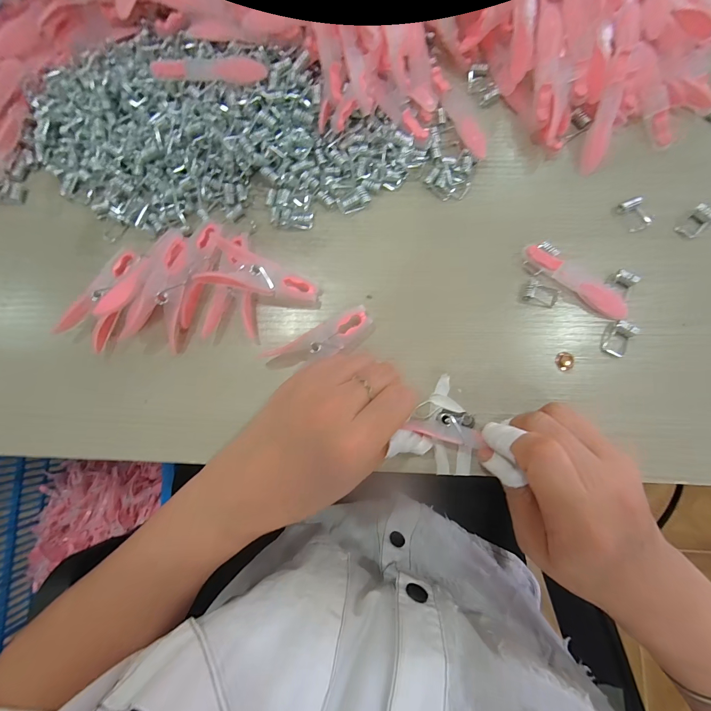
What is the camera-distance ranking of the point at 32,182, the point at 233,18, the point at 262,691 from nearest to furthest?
the point at 262,691 < the point at 233,18 < the point at 32,182

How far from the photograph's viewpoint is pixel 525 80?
0.24m

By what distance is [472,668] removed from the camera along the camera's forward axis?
17.4cm

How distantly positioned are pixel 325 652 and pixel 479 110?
369 millimetres

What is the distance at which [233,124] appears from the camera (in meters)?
0.24

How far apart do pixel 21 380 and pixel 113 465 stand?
30.5cm

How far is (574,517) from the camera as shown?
146 mm

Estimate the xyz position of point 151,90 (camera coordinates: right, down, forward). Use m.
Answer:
(-0.152, -0.198, 0.242)

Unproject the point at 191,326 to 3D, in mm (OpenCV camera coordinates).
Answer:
(-119, -21, 236)

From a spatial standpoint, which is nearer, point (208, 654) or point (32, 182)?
point (208, 654)

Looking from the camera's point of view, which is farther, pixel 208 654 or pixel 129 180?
pixel 129 180

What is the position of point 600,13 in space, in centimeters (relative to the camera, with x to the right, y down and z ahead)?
(16.8, -23.4, 22.2)

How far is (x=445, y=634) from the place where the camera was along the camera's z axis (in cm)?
18.8

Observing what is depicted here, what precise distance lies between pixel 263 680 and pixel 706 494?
1.22 meters

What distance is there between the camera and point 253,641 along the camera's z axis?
16.1 centimetres

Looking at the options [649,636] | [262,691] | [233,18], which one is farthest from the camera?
[233,18]

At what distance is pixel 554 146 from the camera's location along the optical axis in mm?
237

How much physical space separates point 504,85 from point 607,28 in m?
0.07

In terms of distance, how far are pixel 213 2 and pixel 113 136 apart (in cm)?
11.9

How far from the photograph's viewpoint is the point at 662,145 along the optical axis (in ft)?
0.77

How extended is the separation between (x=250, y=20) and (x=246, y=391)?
261mm

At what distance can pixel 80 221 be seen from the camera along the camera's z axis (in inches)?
10.20

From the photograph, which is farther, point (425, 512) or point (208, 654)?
point (425, 512)
